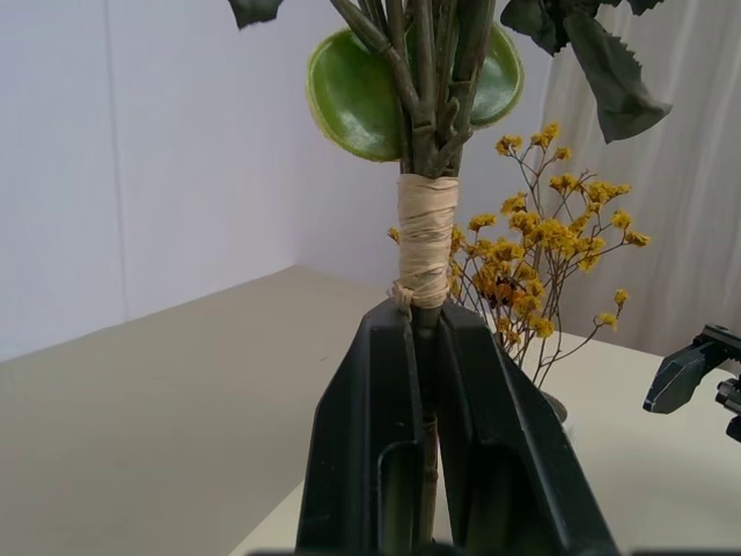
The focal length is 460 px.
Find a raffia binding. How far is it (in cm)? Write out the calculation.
Location: (426, 239)
Edge pixels: (423, 307), (428, 178)
Size in pixels = √((428 − 423)² + (307 − 178)²) = 129 px
Real size ≈ 2.4 cm
Distance = focal length × real size ÷ size in pixels = 460 × 2.4 ÷ 129 = 8.6 cm
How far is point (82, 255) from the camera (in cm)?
57.0
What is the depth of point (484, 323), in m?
0.082
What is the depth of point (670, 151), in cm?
117.3
